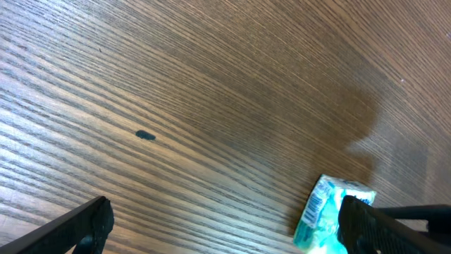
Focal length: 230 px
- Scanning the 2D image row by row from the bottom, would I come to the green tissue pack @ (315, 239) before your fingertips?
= yes
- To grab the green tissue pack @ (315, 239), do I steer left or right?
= right
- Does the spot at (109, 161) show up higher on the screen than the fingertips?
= yes
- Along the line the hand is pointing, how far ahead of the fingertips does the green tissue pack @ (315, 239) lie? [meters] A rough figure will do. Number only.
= 0.06
